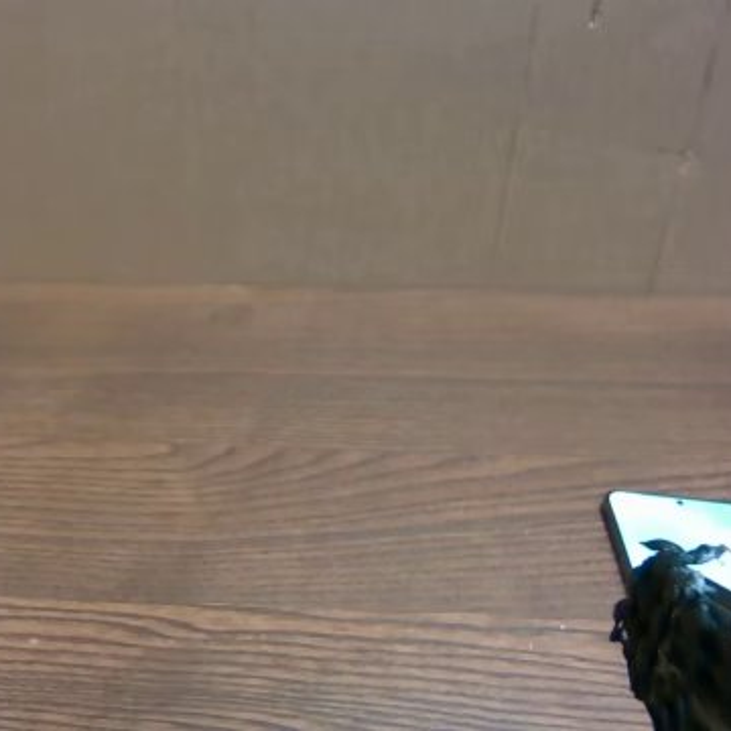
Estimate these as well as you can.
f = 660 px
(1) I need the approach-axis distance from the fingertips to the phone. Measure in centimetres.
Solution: 19.6
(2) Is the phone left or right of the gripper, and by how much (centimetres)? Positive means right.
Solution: 21.5
